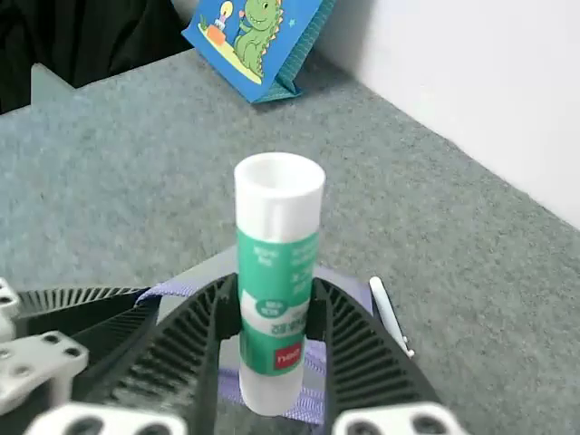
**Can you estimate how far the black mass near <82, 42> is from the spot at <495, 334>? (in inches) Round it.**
29 in

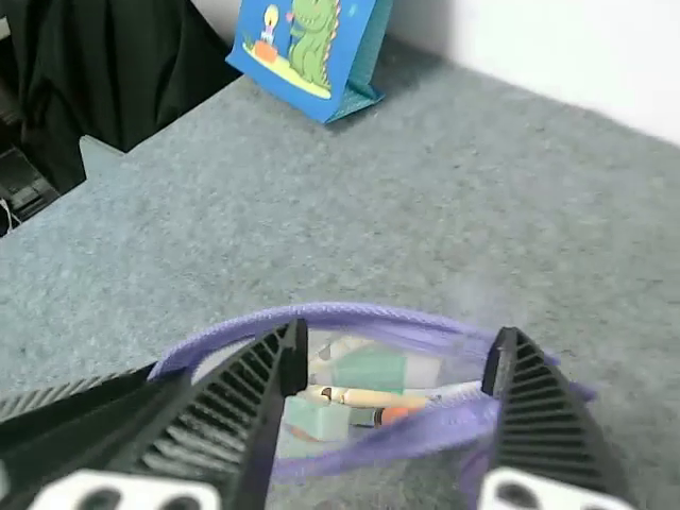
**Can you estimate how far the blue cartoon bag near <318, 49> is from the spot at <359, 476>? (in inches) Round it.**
15 in

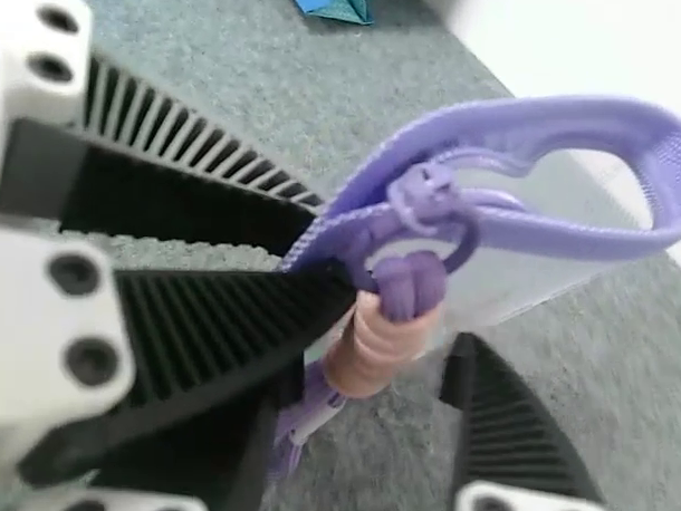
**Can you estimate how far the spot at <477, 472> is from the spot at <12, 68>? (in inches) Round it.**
4 in

